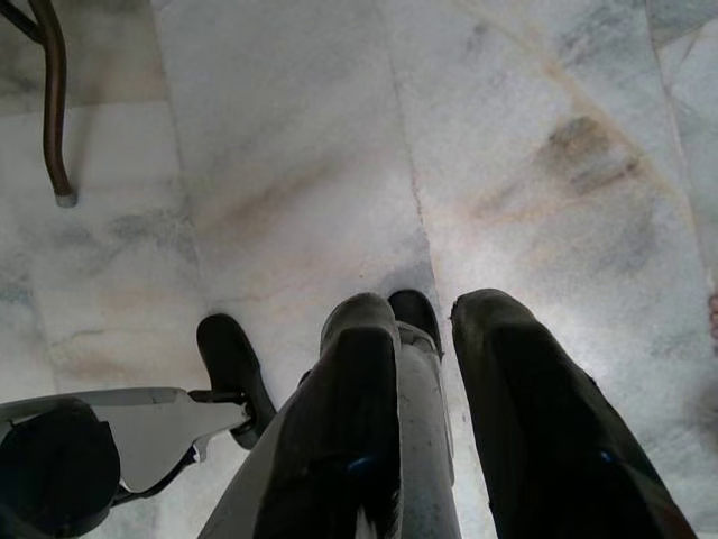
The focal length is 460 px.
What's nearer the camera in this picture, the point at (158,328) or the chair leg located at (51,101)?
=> Should be the chair leg located at (51,101).
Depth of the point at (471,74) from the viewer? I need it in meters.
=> Approximately 0.602 m.
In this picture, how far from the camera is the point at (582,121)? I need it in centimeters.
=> 58.7 cm, roughly.
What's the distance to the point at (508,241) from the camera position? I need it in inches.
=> Looks like 23.6 in.
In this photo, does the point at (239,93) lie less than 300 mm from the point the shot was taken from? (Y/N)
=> N.
